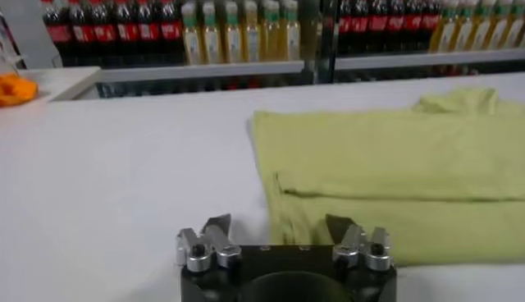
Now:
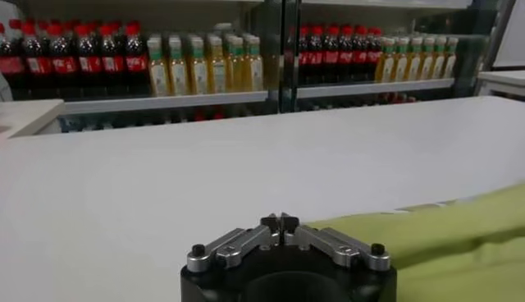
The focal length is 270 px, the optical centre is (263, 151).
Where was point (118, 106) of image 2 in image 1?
[154, 74]
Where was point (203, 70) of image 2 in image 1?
[236, 38]
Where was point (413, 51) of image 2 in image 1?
[482, 14]
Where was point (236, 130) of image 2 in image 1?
[257, 102]
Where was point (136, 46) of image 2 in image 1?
[171, 13]
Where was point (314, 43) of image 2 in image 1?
[359, 7]
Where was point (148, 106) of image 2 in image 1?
[182, 75]
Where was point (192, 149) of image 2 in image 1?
[207, 121]
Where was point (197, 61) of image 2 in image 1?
[230, 28]
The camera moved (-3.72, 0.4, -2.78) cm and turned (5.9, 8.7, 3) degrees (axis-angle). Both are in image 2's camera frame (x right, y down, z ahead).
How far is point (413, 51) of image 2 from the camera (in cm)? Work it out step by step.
Same point in image 1: (482, 14)
Lens distortion: small
Corrected for the turn = (482, 14) rotated by (-5.9, -8.7, -3) degrees = (408, 50)
Parallax in x = 408 - 413 = -5 px, too small to triangulate
Estimated depth: about 124.9 cm
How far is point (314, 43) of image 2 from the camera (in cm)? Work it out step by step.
Same point in image 1: (359, 7)
Lens distortion: small
Corrected for the turn = (359, 7) rotated by (-5.9, -8.7, -3) degrees = (305, 42)
Parallax in x = 305 - 314 = -9 px, too small to triangulate
Estimated depth: about 109.2 cm
